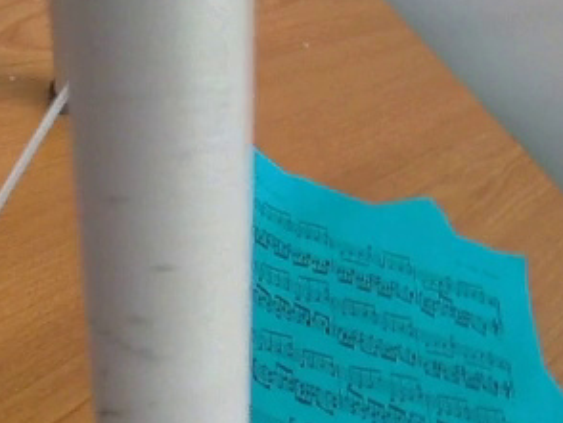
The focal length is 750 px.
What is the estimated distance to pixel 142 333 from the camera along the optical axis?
0.163ft

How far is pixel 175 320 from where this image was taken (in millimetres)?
50

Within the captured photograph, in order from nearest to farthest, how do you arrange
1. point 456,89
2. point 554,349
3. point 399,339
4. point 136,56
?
point 136,56 → point 399,339 → point 554,349 → point 456,89

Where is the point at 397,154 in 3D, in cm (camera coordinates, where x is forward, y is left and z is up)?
(49.8, -7.2, 3.6)

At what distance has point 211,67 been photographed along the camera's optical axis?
4.6 centimetres

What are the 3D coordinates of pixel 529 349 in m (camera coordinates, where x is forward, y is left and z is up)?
(0.443, -0.138, -0.079)

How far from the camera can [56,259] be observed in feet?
1.011

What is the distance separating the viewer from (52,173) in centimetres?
33.5

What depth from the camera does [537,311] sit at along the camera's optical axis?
0.473m

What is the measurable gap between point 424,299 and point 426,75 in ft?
0.731

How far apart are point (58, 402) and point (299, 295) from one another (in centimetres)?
14.0

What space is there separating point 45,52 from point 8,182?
3.75 inches

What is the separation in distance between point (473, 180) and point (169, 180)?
50.0 cm

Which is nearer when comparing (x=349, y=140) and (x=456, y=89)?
(x=349, y=140)

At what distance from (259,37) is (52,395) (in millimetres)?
299

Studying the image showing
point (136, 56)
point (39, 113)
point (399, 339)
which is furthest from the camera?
point (399, 339)

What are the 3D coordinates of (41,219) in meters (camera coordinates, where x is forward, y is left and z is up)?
(0.316, 0.104, -0.003)

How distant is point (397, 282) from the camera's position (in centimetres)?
41.7

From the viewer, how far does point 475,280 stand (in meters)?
0.456

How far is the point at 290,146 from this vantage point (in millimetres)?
443

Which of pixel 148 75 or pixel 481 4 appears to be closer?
pixel 148 75
